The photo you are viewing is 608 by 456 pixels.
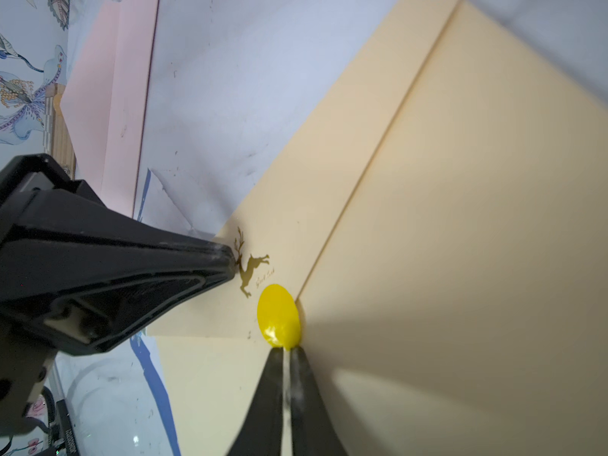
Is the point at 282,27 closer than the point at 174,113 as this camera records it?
Yes

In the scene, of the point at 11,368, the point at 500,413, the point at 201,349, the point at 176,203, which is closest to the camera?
the point at 500,413

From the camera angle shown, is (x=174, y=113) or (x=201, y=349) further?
(x=174, y=113)

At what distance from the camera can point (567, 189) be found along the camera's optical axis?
2.14 inches

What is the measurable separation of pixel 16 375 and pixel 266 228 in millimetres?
106

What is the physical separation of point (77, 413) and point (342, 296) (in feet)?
1.515

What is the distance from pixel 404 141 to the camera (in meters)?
0.071

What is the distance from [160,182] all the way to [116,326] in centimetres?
9.9

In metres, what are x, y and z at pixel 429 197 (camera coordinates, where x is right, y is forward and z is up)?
(0.032, 0.069, 0.007)

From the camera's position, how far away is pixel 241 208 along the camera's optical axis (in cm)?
11.8

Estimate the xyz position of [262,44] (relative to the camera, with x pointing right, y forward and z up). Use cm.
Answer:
(-1.9, 10.8, 7.5)

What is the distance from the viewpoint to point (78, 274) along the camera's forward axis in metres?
0.079

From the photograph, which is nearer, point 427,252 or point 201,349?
point 427,252

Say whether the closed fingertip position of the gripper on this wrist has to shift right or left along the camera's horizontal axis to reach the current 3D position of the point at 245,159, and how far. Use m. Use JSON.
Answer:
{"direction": "left", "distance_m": 0.021}

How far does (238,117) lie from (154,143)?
104 millimetres

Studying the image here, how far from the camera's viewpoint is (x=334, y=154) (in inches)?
3.38

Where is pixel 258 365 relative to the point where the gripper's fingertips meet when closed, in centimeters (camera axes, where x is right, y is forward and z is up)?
(-1.3, 1.3, -0.7)

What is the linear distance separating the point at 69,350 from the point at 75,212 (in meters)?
0.059

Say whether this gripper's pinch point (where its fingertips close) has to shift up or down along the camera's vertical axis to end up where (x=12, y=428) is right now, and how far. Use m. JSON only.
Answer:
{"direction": "down", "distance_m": 0.023}

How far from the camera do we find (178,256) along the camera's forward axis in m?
0.093

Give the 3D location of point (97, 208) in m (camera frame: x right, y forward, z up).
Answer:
(-0.080, 0.092, 0.007)

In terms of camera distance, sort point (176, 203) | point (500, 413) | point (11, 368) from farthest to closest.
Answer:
point (176, 203) > point (11, 368) > point (500, 413)

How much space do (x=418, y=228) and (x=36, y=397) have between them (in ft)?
0.513

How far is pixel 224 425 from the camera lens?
0.412 feet

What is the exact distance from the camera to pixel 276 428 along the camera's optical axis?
0.213 feet

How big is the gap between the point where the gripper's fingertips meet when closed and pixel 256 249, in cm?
4.4

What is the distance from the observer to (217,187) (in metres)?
0.130
